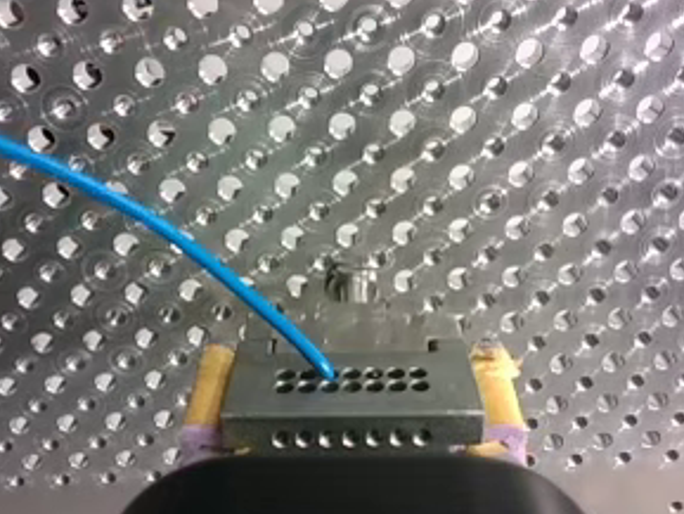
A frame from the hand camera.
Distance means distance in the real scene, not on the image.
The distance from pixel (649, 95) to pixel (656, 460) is 0.158m.
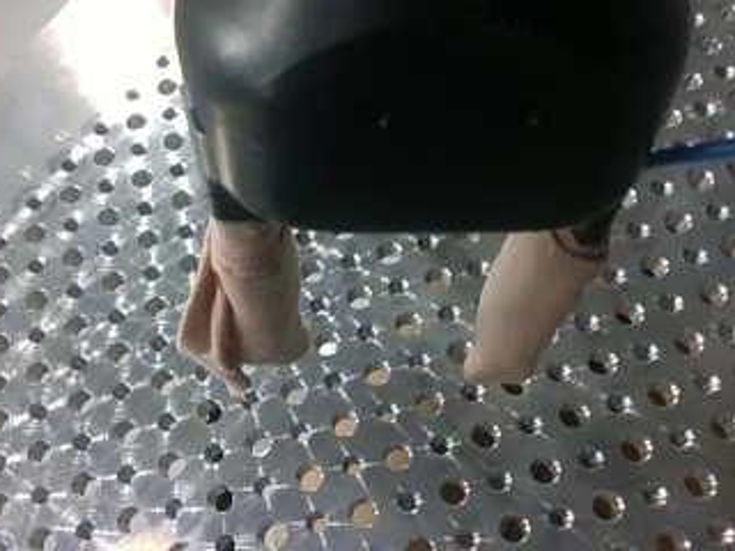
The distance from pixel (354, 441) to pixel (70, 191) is 0.151m.
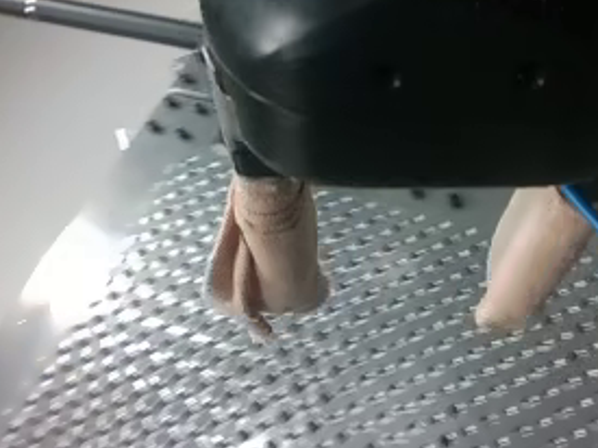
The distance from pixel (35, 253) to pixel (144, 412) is 0.180m.
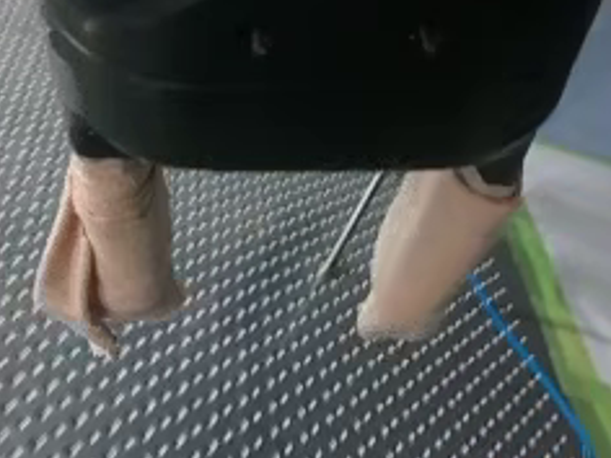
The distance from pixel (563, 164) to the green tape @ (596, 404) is 0.427m.
